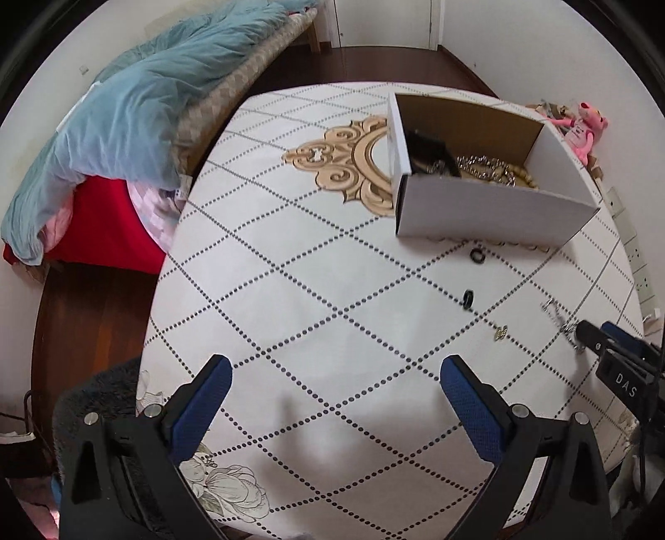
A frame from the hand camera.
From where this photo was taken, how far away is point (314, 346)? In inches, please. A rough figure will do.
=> 7in from the camera.
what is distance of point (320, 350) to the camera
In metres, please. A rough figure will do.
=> That's 0.17m.
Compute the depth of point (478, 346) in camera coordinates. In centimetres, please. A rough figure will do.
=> I'd say 16cm.
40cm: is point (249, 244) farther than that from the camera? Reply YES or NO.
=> NO
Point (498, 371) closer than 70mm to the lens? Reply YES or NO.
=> NO
